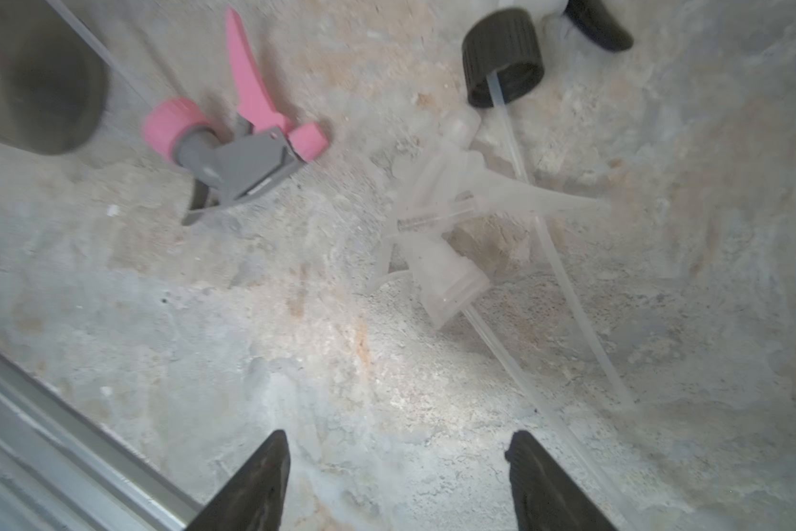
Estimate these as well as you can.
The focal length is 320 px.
measured fingertip distance to the black-and-white nozzle @ (504, 57):
136 mm
wrist image vertical delta from the gripper axis to the pink-and-grey nozzle @ (241, 150):
Up by 62 mm
TCP to the pink-and-grey nozzle @ (241, 150) along tool axis:
109 mm
the pink-and-grey nozzle @ (241, 150) L-R distance from jaws:
Left by 83 mm
